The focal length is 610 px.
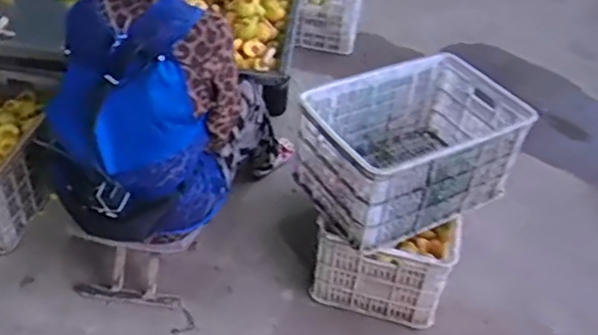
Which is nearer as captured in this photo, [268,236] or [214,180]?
[214,180]

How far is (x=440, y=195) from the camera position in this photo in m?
1.56

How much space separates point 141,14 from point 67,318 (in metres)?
0.81

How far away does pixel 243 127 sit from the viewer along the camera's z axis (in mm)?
1776

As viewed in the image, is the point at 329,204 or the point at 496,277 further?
the point at 496,277

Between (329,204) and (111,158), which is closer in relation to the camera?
(111,158)

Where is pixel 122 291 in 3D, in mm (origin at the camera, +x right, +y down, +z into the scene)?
(-491, 346, 1697)

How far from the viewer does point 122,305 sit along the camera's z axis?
1671mm

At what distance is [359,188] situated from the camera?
142.6 cm

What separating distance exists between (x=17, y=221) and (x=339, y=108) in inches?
40.86

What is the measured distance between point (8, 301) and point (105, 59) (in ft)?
2.72

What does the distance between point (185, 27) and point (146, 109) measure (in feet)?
0.65

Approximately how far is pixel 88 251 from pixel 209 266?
0.35m

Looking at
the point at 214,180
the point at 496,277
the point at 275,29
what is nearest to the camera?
the point at 214,180

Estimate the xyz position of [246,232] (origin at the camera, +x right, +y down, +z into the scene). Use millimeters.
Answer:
(-172, 214, 1992)

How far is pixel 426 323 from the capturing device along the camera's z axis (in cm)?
169.0

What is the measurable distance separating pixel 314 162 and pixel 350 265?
11.57 inches

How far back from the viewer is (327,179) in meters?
1.55

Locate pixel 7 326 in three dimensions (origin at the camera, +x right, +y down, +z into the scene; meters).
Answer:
(-0.729, 0.398, 1.528)

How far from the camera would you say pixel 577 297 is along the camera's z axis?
192.5 cm

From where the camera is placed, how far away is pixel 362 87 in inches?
67.08

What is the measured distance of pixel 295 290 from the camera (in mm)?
1772

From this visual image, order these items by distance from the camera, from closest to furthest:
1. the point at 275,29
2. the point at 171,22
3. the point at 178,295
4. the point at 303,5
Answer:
the point at 171,22
the point at 178,295
the point at 275,29
the point at 303,5
